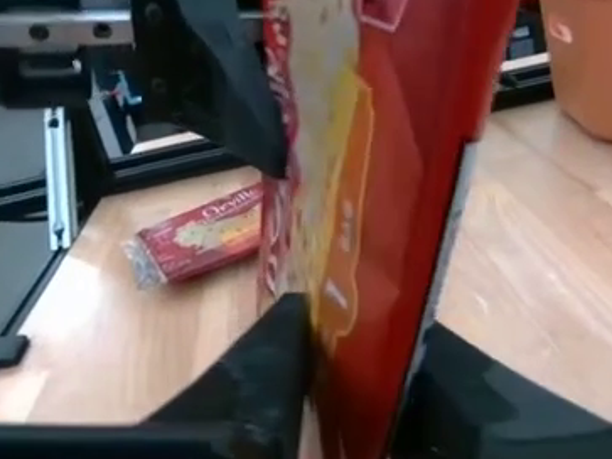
The actual distance between the point at (572, 97) and the point at (204, 103) is close to 16.4 in.
In camera coordinates, the point at (557, 367) has a depth of 10.0 in.
The camera sees the point at (437, 353) at a depth of 3.1 in.
In this image, the depth of the point at (338, 321) is roughly 3.4 in.
